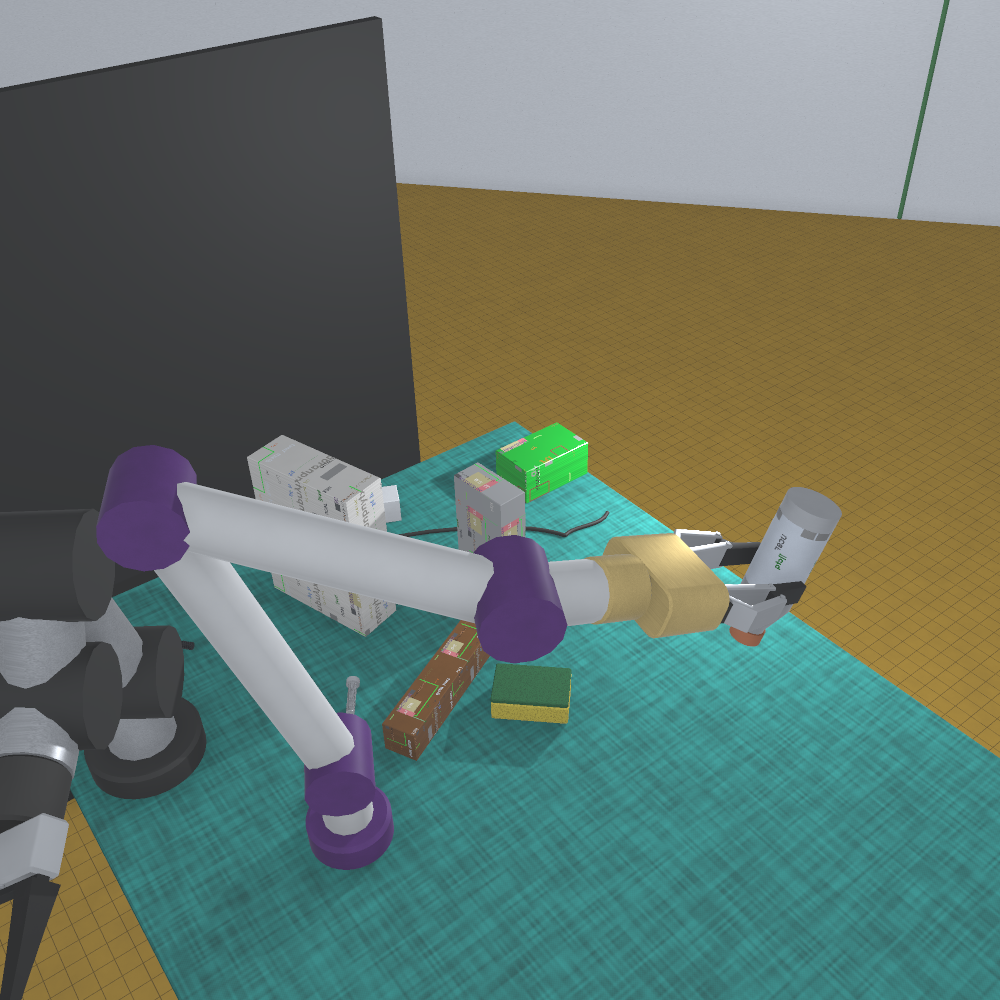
Prompt: I'd like the distance from the camera to the bolt near (351, 695). Answer in inches.
Response: 46.5 inches

Prompt: is the sponge near (531, 693) closer than 30 inches to the camera
True or false?
Response: false

Prompt: Is the camera more than 80 inches away from the spot at pixel (342, 471)? True or false?
Response: false

